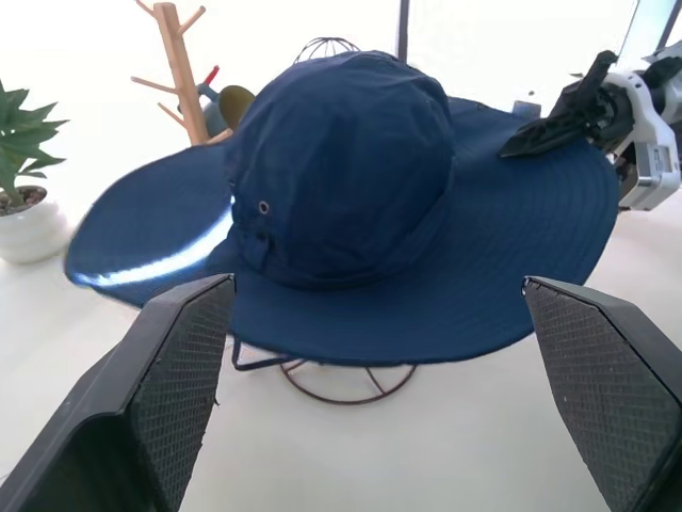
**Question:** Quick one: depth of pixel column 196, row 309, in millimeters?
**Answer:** About 80 mm

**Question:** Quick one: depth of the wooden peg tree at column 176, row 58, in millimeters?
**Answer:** About 513 mm

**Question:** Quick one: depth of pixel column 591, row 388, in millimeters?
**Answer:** About 78 mm

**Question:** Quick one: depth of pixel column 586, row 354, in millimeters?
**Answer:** About 80 mm

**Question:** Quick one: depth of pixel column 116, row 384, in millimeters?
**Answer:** About 60 mm

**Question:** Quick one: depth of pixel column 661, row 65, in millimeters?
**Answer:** About 315 mm

